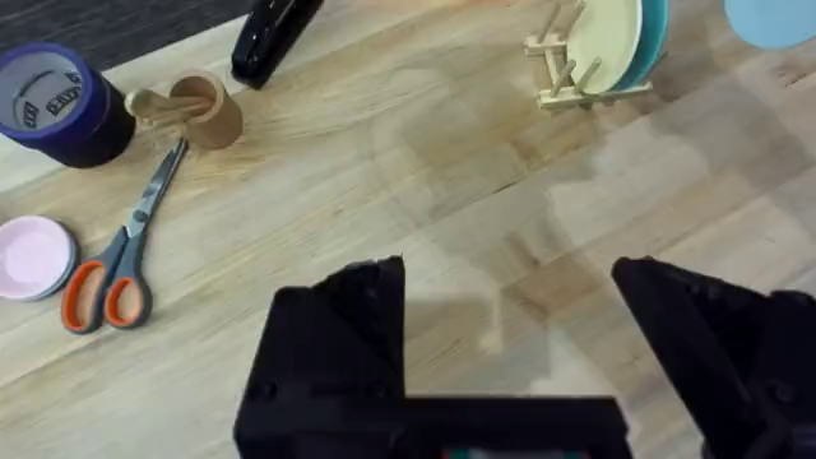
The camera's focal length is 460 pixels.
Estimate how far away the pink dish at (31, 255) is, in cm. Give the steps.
Real size ≈ 8.0 cm
Opposite edges: (40, 216), (40, 298)
Size in pixels = 298 - 216 = 82 px
Depth = focal length × real size / size in pixels = 460 × 8.0 / 82 = 44.9 cm
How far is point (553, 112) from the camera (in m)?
0.514
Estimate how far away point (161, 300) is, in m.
0.447
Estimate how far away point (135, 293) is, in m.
0.439
